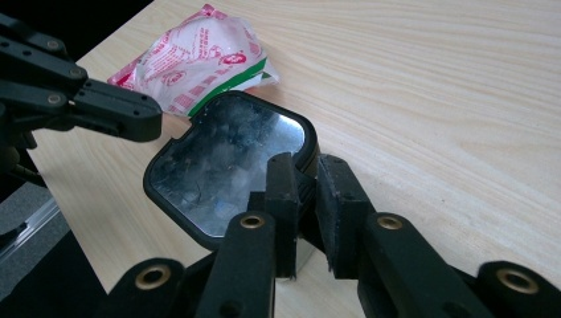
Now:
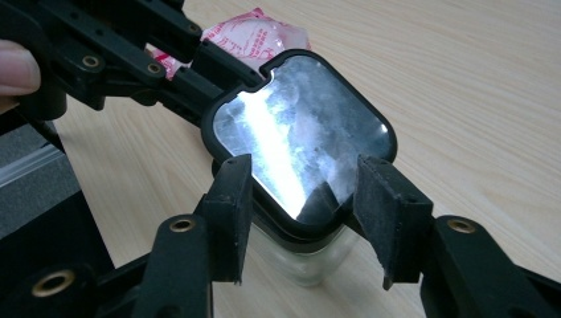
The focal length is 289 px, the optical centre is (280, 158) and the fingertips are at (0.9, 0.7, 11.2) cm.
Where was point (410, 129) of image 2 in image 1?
[375, 93]
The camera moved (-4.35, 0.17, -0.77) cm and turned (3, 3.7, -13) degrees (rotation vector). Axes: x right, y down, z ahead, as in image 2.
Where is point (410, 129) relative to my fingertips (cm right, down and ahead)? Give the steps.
Same point in image 1: (375, 93)
Lens distortion: small
Corrected for the turn = (375, 93) rotated by (-3, -3.7, 13) degrees = (364, 130)
Parallax in x = 364 - 410 = -46 px
Pixels from centre = 364 - 280 = 84 px
Depth = (focal length * move right - pixels from centre * move ahead) / parallax = (289 * (-4.35) - 84 * (-0.77)) / (-46) = (-1257.15 - (-64.68)) / (-46) = -1192.47 / (-46) = 25.9 cm
Right of the camera: about 11.8 cm
Down from the camera: about -2.7 cm
From the fingertips = (right, down, depth) - fingertips = (11.8, -2.7, 25.9) - (0.9, 0.7, 11.2) = (10.9, -3.4, 14.7) cm
Is that point where the fingertips would close? no
